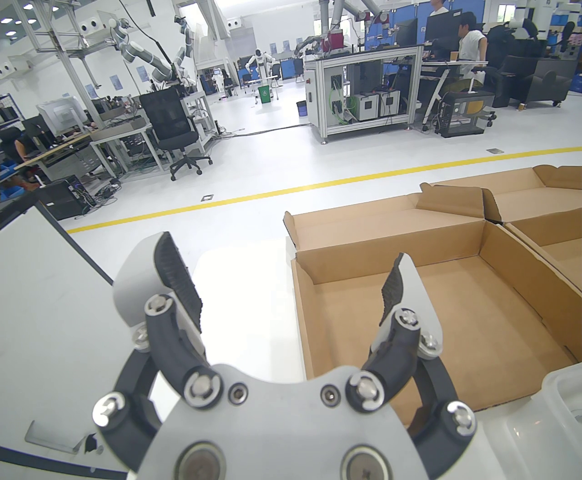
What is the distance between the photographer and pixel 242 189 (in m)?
2.308

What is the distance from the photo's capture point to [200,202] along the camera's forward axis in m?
2.249

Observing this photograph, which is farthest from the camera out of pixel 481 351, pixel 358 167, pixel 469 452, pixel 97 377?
pixel 358 167

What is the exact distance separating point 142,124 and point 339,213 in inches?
136.46

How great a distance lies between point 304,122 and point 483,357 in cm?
414.9

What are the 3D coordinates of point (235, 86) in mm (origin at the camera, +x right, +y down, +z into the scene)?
(-1314, -4346, 5891)

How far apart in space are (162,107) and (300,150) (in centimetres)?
180.0

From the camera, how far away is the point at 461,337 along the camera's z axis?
26.3 cm

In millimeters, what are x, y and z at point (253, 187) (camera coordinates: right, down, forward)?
(-311, -580, 2297)

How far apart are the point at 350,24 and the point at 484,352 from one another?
450.8 centimetres

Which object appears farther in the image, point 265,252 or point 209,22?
point 209,22

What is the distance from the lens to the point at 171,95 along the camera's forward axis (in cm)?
258.9

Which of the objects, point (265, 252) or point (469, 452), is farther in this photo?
point (265, 252)

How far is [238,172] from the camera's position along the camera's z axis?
2.642 meters

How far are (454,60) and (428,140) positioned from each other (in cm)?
87.4

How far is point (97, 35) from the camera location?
9.359 feet

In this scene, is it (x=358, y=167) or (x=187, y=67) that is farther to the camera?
(x=187, y=67)

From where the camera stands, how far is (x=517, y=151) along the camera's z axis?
199.2 centimetres

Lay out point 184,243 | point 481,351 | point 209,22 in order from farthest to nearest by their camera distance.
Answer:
point 209,22 → point 184,243 → point 481,351

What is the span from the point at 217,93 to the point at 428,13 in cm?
512.7

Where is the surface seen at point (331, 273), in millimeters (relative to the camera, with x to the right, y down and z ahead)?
(81, 51, 363)

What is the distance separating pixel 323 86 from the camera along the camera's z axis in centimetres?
248.3

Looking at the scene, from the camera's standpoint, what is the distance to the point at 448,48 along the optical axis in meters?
2.177
